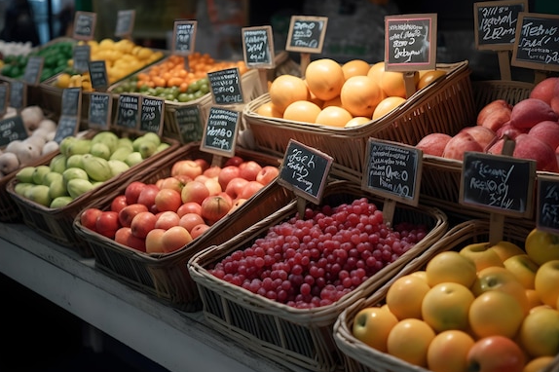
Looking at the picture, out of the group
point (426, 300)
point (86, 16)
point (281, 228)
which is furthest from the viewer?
point (86, 16)

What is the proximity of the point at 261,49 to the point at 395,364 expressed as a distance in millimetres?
1467

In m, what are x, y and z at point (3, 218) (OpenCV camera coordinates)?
(-1.06, 0.13, 2.57)

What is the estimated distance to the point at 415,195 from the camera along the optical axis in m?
1.60

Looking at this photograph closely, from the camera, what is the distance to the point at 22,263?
2411 mm

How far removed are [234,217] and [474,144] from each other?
0.67 metres

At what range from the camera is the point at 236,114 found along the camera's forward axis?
218 centimetres

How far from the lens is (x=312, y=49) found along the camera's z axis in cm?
230

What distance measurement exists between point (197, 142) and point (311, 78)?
21.2 inches

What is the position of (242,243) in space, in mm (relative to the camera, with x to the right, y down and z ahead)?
(-98, 151, 1747)

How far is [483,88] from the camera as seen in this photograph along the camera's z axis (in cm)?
207

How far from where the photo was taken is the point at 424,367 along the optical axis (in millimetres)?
1208

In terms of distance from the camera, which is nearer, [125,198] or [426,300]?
[426,300]

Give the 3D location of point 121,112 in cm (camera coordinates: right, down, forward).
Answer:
(-64, -30, 272)

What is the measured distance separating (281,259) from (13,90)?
7.80 ft

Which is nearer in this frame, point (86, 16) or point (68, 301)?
point (68, 301)

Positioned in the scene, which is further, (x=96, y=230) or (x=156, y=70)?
(x=156, y=70)

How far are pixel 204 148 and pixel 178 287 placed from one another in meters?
0.64

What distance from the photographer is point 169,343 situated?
5.87 ft

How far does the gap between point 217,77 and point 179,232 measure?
0.69 m

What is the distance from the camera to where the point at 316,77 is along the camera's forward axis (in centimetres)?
212

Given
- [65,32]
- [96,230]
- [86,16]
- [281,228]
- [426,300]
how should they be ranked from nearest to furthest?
1. [426,300]
2. [281,228]
3. [96,230]
4. [86,16]
5. [65,32]

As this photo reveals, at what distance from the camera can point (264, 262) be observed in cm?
158
